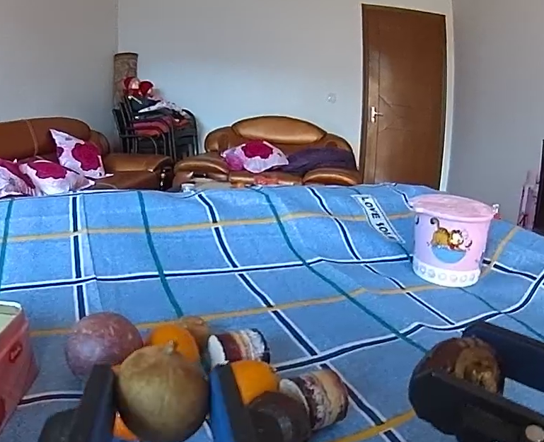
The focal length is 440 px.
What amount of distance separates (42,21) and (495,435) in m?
3.95

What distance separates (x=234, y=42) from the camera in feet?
13.77

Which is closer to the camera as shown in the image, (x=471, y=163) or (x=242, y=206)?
(x=242, y=206)

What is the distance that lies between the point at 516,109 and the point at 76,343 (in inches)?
145.38

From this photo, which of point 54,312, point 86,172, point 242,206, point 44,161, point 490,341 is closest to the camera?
point 490,341

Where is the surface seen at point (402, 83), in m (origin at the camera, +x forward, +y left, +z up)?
(4.144, -1.379, 1.389)

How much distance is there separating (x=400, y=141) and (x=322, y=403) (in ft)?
14.30

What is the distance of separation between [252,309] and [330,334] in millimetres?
71

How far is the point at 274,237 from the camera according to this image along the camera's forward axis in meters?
0.50

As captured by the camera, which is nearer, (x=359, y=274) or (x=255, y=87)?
(x=359, y=274)

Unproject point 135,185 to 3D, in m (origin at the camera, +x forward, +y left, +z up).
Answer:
(2.974, 0.962, 0.262)

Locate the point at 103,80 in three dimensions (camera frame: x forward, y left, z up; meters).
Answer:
(4.080, 1.659, 1.493)

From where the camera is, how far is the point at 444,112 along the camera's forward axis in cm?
416.4

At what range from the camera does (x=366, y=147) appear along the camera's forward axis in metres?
4.32

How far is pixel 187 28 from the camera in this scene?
4207 millimetres

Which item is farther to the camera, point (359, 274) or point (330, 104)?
point (330, 104)

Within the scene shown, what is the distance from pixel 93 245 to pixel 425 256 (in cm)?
36.1

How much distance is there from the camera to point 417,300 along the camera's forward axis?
0.41 metres

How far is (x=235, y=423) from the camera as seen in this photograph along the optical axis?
0.09 metres

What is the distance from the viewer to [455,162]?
415.2cm

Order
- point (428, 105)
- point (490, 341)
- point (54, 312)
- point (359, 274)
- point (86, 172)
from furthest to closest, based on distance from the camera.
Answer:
point (428, 105) → point (86, 172) → point (359, 274) → point (54, 312) → point (490, 341)

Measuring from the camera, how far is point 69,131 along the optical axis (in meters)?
3.13

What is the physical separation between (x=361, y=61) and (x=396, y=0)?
31.88 inches
